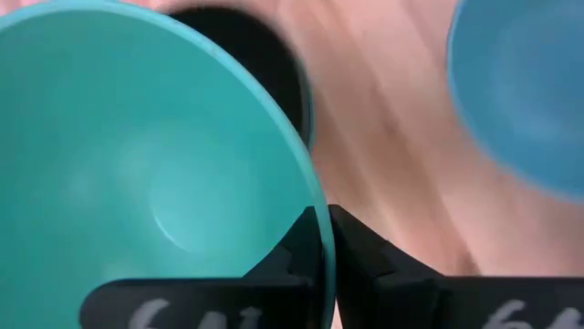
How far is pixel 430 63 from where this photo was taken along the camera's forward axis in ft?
0.731

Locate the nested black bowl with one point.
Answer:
[260,55]

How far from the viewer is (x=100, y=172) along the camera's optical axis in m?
0.136

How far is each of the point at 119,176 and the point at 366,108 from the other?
0.593 ft

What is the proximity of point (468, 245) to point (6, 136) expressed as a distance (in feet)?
0.903

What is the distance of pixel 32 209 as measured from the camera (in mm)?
127

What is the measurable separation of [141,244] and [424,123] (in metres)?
0.206

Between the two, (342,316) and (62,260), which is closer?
(342,316)

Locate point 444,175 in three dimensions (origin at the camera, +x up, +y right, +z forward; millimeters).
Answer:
(-5, 114, 224)

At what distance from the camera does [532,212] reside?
208 millimetres

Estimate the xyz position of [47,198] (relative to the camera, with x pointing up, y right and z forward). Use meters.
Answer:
(-0.014, -0.110, 0.130)

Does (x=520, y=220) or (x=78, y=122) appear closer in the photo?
(x=78, y=122)

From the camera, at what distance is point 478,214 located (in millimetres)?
218

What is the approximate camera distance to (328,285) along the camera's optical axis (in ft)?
0.271

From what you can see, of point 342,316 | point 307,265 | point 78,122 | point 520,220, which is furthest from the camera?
point 520,220

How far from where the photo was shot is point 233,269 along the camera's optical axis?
138 mm

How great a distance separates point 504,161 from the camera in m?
0.151

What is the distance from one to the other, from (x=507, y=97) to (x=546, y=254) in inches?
4.50
